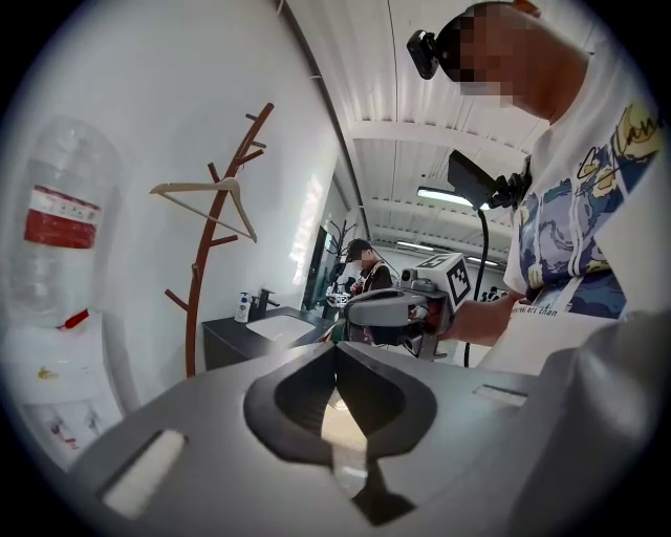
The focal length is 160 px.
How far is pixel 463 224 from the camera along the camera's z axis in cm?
277.5

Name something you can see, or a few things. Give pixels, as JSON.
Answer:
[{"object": "white shirt", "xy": [587, 316]}]

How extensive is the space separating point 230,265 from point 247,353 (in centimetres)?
46.4

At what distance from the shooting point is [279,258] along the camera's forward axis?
114.9 centimetres

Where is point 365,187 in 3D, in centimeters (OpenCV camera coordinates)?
(52.9, -142.6, 263.5)

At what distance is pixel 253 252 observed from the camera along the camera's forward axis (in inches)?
34.99

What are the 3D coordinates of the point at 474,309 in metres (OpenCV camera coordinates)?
(0.232, 0.073, 0.210)

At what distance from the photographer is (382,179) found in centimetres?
241.3

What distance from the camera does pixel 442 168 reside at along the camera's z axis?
1.730 meters

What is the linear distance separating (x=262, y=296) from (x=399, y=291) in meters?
0.948

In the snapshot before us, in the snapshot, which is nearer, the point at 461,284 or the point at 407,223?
the point at 461,284

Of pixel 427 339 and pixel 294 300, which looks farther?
pixel 294 300

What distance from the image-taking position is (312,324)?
107.8 centimetres

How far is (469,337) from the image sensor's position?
203mm

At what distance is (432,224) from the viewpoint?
11.264 ft

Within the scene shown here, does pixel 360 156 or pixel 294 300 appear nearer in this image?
pixel 294 300

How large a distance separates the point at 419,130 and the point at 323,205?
1321 mm

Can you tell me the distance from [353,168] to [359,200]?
103.1 cm
